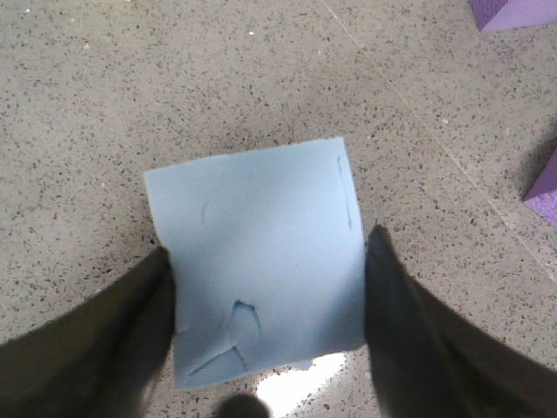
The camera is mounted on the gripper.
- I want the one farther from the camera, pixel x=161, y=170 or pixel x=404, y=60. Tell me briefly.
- Pixel x=404, y=60, I'd say.
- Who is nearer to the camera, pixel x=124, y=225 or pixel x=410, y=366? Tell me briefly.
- The closer one is pixel x=410, y=366.
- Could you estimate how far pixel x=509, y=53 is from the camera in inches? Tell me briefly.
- Pixel x=509, y=53 sits about 11.2 inches away.
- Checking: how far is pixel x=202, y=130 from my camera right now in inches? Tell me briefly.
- I'd estimate 9.9 inches.
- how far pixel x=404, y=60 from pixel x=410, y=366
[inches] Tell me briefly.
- About 9.1 inches apart.
